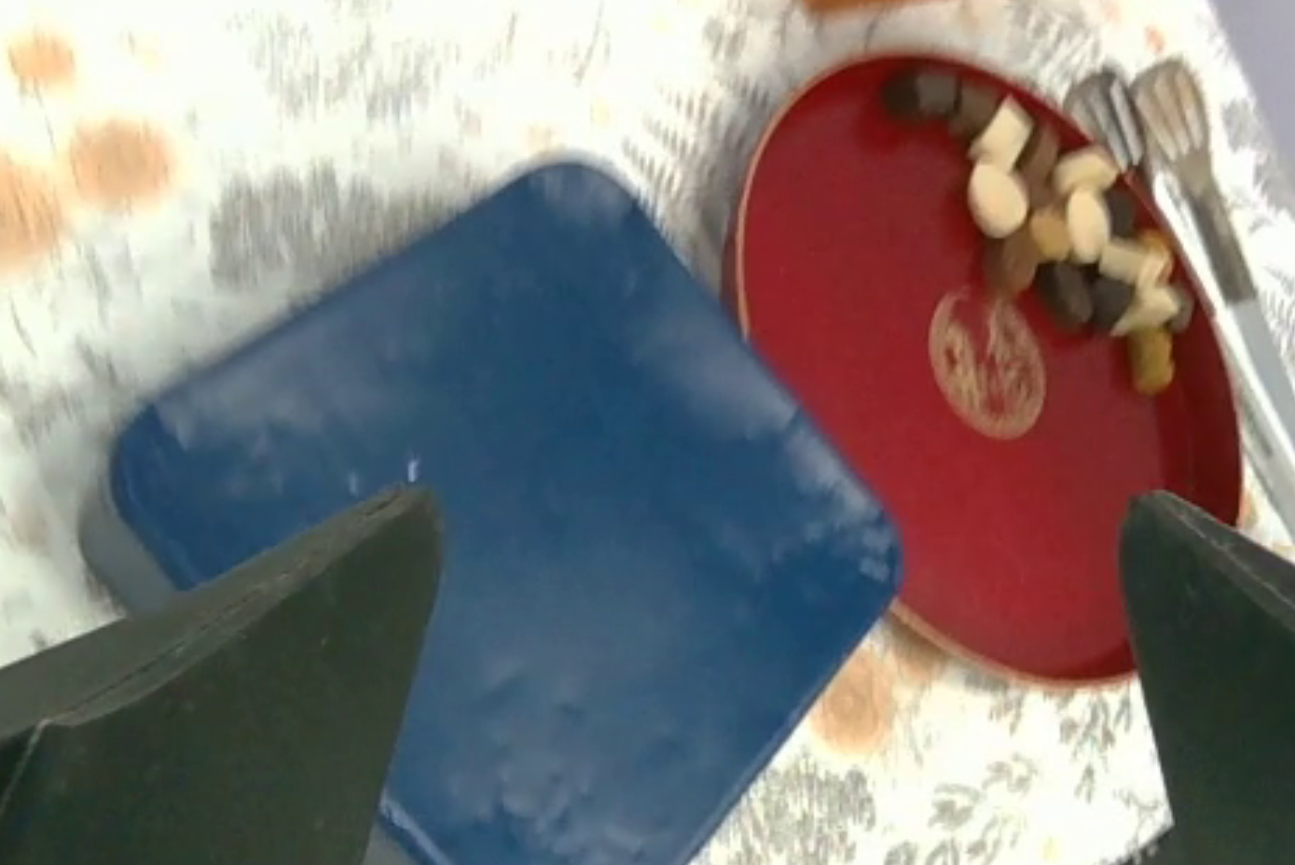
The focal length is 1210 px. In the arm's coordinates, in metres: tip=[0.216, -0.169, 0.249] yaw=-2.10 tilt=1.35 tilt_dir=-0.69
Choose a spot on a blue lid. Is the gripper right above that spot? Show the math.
Blue lid: at (524, 370)
Going straight down, the gripper lands at: (286, 726)
Error right in the image ≈ 0.037 m
Error up in the image ≈ 0.098 m
Image right, in the arm's axes = (cos(yaw), sin(yaw)) = (cos(-2.10), sin(-2.10)) = (-0.505, -0.863)
Image up, in the arm's axes = (-sin(yaw), cos(yaw)) = (0.863, -0.505)
Move = error right × image right + error up × image up = 0.037 × (-0.505, -0.863) + 0.098 × (0.863, -0.505) = (0.066, -0.081) m
Target = tip + move = (0.216, -0.169) + (0.066, -0.081) = (0.282, -0.250) m
Distance to move = √(0.066² + (-0.081)²) = 0.104 m
Lined up (within 0.02 m)? 0.104 ≥ 0.02, so no
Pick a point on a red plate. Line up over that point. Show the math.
Red plate: at (1011, 454)
Going straight down, the gripper lands at: (286, 726)
Error right in the image ≈ 0.290 m
Error up in the image ≈ 0.140 m
Image right, in the arm's axes = (cos(yaw), sin(yaw)) = (cos(-2.10), sin(-2.10)) = (-0.505, -0.863)
Image up, in the arm's axes = (-sin(yaw), cos(yaw)) = (0.863, -0.505)
Move = error right × image right + error up × image up = 0.290 × (-0.505, -0.863) + 0.140 × (0.863, -0.505) = (-0.026, -0.321) m
Target = tip + move = (0.216, -0.169) + (-0.026, -0.321) = (0.190, -0.490) m
Distance to move = √((-0.026)² + (-0.321)²) = 0.322 m
Lined up before the move (within 0.02 m)? 0.322 ≥ 0.02, so no
